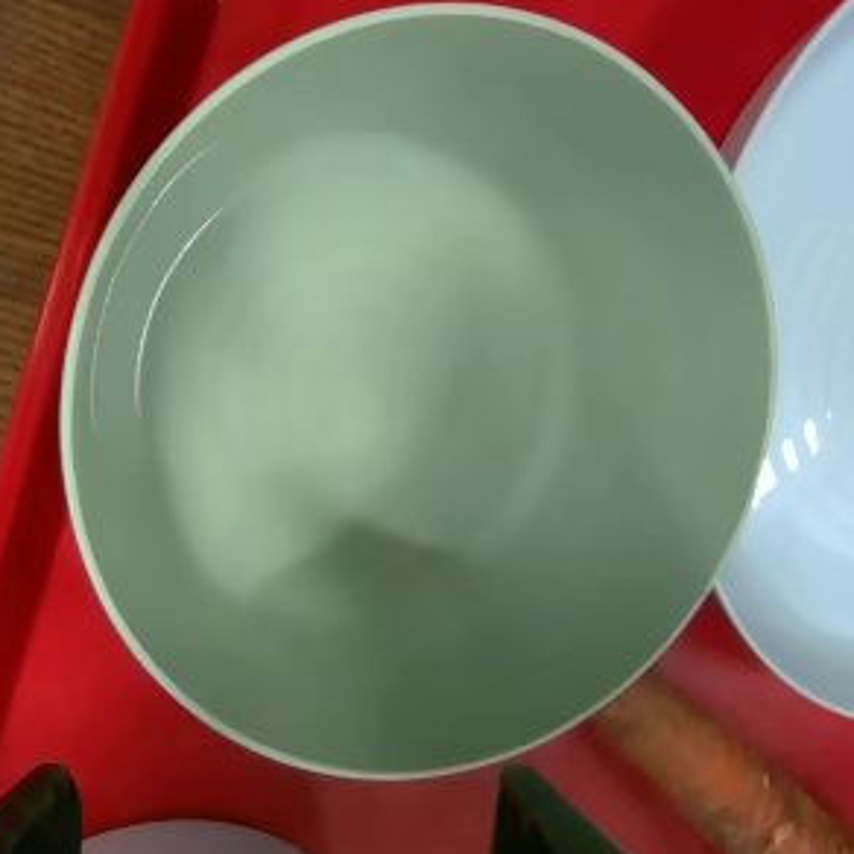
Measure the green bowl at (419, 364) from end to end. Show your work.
Real size ~ 11.8 cm
Edge pixels: (416, 7), (416, 776)
Apparent size = 776 - 7 = 769 px
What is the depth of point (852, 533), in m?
0.234
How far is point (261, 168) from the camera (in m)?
0.166
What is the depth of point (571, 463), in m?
0.194
